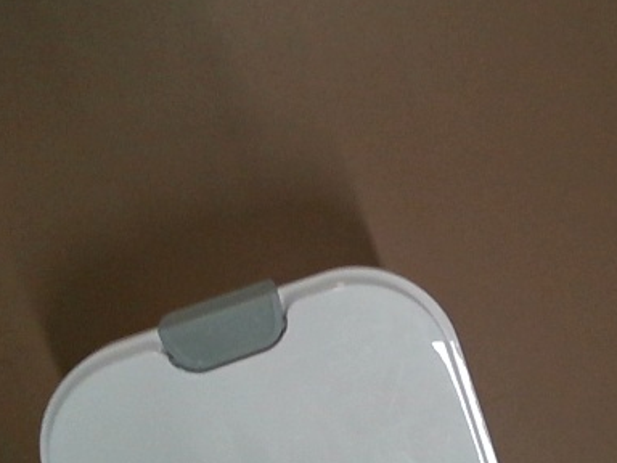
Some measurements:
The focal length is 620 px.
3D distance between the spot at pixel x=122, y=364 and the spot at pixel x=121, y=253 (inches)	6.6
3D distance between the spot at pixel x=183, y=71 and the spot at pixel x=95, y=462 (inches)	11.0
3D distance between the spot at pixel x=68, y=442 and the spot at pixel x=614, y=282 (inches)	16.4
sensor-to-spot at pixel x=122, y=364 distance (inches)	12.9
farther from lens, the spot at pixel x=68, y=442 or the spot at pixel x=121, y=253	spot at pixel x=121, y=253
